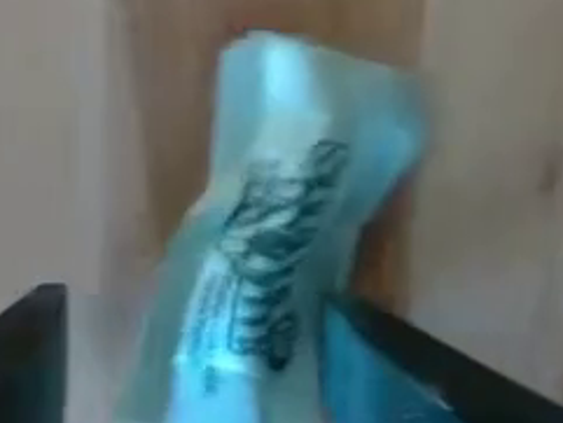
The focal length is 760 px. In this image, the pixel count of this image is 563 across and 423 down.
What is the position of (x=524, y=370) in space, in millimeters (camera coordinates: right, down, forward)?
(35, 23, 121)

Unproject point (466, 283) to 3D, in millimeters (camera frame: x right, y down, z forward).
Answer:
(26, 11, 117)

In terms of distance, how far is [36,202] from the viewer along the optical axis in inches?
4.25

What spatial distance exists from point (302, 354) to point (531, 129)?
0.045 m

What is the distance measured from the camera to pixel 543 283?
0.119 m

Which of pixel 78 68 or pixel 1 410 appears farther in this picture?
pixel 78 68

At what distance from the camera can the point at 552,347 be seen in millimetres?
120

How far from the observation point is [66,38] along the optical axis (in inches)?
4.12

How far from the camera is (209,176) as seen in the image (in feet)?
0.362

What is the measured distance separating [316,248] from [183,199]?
20 millimetres

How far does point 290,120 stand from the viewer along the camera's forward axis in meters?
0.103

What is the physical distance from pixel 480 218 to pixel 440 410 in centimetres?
4.4

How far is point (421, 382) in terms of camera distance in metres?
0.083

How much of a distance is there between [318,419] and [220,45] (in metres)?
0.057

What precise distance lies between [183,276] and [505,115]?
0.051m

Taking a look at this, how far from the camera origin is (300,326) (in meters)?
0.109

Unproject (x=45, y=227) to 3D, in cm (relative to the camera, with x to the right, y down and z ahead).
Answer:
(-3.5, 0.2, 10.9)

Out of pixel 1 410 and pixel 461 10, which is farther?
pixel 461 10

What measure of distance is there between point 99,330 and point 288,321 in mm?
29

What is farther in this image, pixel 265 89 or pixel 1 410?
pixel 265 89

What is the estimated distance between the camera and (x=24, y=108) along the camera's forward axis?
0.346 feet
